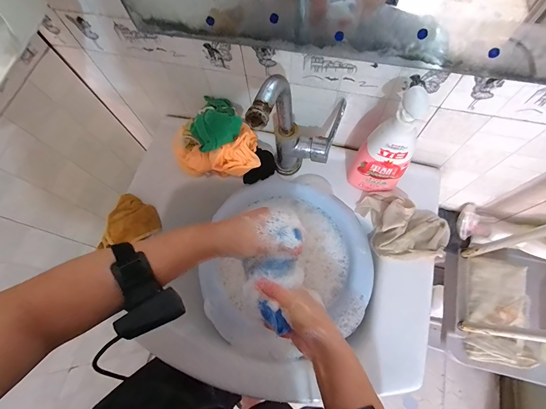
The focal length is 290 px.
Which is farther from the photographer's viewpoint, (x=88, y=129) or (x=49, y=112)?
(x=88, y=129)

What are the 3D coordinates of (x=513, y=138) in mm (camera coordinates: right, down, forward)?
(371, -102, 439)

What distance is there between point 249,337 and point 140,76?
0.51 metres

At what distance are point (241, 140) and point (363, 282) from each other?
0.32 metres

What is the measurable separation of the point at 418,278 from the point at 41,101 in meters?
0.72

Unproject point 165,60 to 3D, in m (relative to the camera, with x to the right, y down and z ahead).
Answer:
(-0.178, -0.240, 0.475)

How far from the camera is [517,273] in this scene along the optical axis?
663 millimetres

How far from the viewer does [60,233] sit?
60.6cm

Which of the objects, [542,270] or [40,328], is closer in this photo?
[40,328]

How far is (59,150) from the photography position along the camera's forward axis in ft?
1.87

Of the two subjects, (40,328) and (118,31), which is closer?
(40,328)

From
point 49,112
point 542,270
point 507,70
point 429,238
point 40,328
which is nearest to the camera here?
point 40,328

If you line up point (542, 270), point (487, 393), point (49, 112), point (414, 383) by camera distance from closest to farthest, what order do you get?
point (414, 383) → point (49, 112) → point (542, 270) → point (487, 393)

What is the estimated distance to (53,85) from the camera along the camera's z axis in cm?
52.6

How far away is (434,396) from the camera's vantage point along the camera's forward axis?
3.553ft

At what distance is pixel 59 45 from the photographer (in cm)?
50.3

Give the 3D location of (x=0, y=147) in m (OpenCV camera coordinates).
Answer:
(-0.444, -0.093, 0.466)

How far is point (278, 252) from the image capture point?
379mm

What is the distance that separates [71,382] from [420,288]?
862 mm

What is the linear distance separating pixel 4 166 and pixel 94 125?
0.648ft

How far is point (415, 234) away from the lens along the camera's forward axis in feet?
1.59

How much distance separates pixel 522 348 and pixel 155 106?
97.3cm

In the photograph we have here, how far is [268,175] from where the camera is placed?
1.795ft
